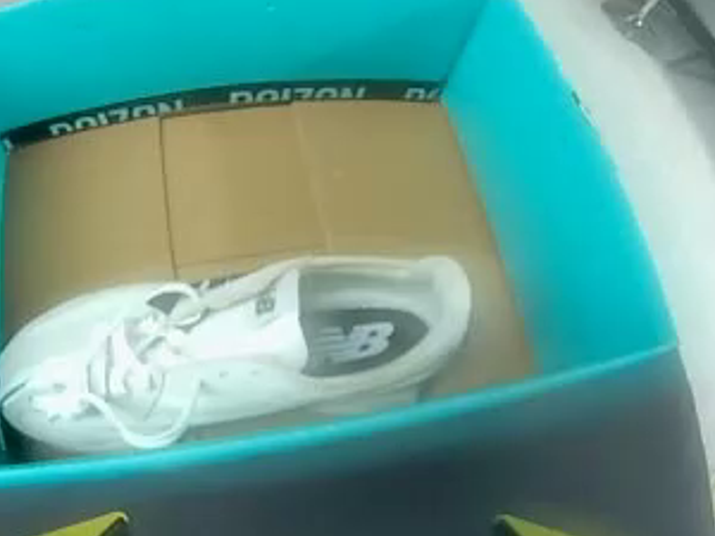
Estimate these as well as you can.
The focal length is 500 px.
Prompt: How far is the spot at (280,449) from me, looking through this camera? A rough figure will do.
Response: 0.19 m

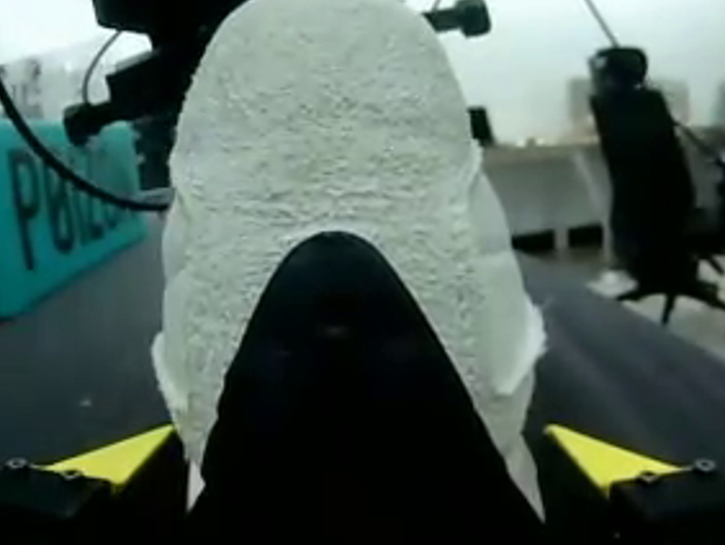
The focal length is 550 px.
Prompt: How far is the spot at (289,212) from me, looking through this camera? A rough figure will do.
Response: 0.09 m

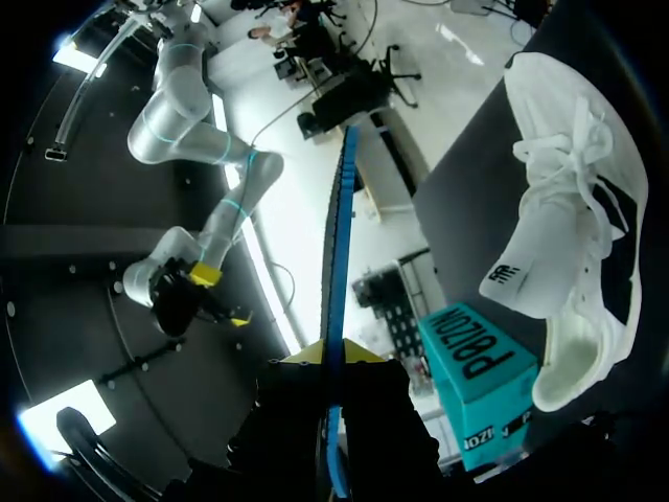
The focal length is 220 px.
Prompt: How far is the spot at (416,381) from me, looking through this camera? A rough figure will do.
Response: 2.98 m

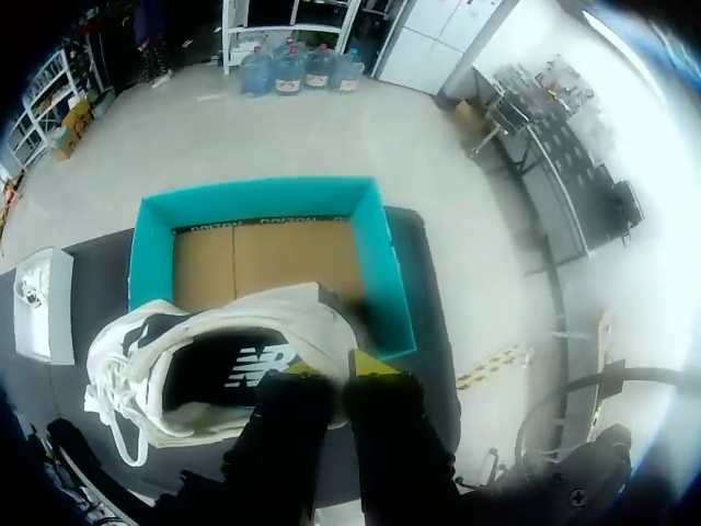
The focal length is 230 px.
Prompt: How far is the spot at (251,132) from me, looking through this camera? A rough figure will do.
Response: 1.42 m

